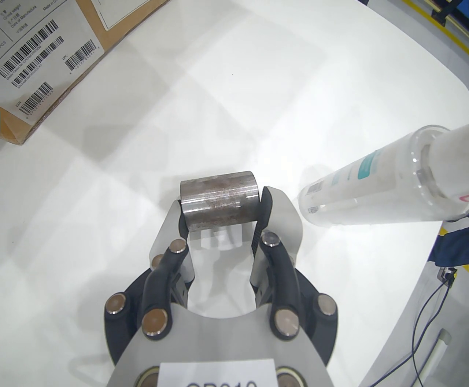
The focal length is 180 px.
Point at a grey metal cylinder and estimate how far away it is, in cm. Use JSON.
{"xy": [218, 201], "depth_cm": 10.9}
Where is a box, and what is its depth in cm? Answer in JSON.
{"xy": [51, 42], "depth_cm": 11.7}
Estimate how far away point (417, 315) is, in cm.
14.1
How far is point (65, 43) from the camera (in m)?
0.126
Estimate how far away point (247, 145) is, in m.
0.154
